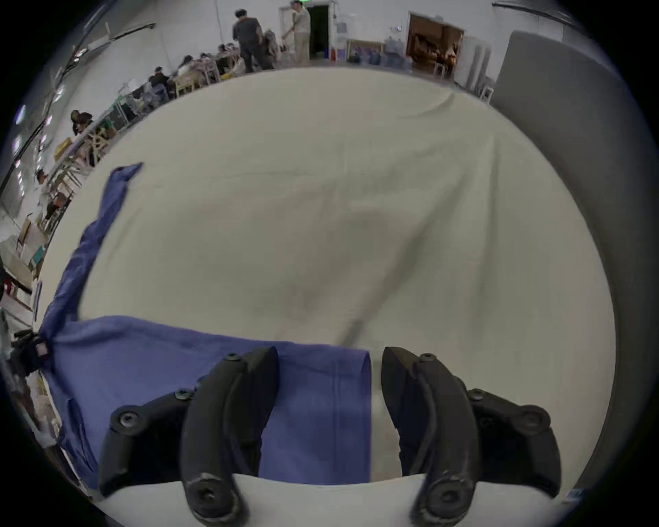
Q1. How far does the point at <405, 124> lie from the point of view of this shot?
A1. The depth is 24.3 centimeters.

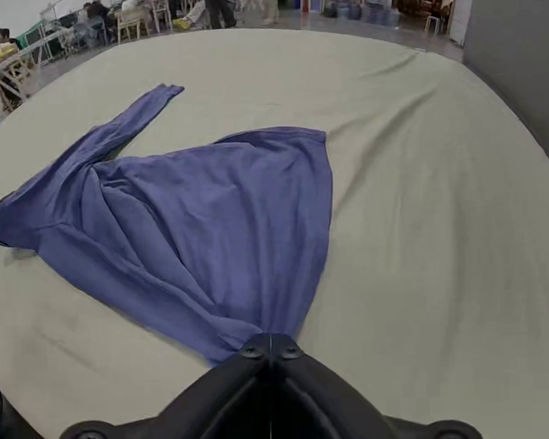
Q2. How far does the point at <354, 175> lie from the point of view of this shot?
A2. The depth is 33.2 centimeters.

